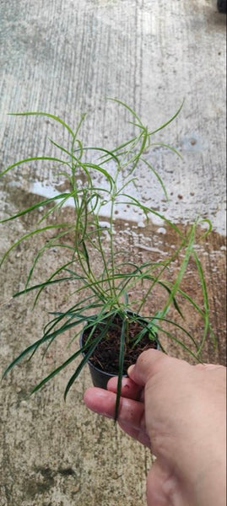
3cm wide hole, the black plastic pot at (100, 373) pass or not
nope
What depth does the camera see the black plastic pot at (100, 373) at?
28.8in
